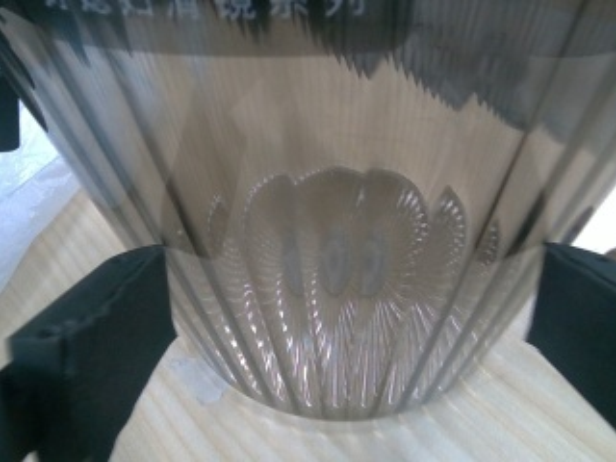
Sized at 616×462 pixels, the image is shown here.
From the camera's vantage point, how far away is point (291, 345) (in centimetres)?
11.5

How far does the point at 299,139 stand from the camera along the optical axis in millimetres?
66

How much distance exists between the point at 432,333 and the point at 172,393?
12.9 cm

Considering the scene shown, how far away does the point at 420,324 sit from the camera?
103 millimetres

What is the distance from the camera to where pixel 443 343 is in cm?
11.9

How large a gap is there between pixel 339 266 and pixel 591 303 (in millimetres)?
47

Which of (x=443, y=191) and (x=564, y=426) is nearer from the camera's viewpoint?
(x=443, y=191)

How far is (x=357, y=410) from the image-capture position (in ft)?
0.534

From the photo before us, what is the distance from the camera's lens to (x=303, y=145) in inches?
2.63

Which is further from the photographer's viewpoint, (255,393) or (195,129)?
(255,393)

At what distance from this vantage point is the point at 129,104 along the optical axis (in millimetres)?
67

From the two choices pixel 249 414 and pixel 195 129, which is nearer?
pixel 195 129

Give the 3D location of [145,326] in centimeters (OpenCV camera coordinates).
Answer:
(-3.1, 1.8, 7.9)

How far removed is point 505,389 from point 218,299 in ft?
0.461

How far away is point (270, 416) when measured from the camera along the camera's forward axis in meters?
0.176

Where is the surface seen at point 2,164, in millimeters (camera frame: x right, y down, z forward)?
(-221, -48, 303)

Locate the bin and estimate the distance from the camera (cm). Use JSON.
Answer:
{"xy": [339, 239], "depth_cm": 8.1}

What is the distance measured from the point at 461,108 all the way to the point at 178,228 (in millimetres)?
58
